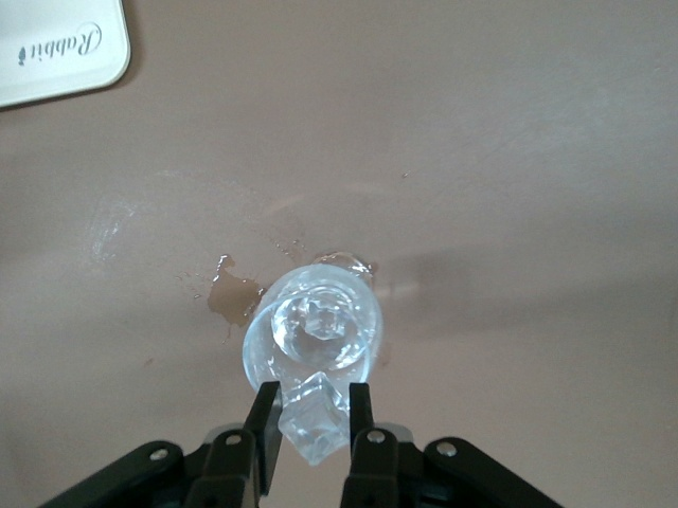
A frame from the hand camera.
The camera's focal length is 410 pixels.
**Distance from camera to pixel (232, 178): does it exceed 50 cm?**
No

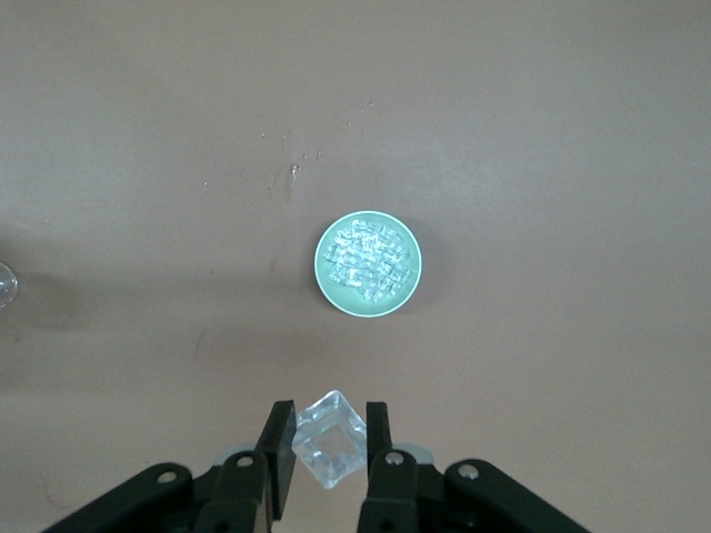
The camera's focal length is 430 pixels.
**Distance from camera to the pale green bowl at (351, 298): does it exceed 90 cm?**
No

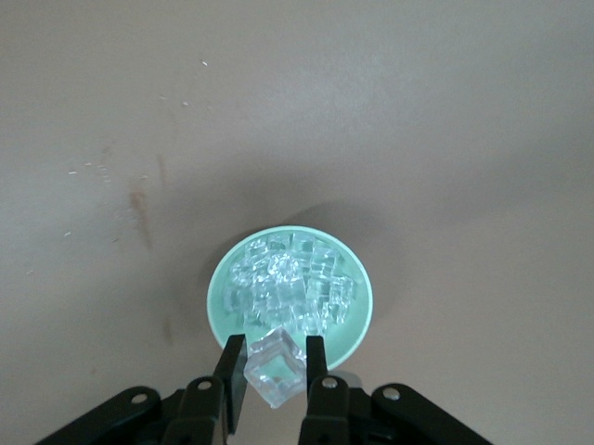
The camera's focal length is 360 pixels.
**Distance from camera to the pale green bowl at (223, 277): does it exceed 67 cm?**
No

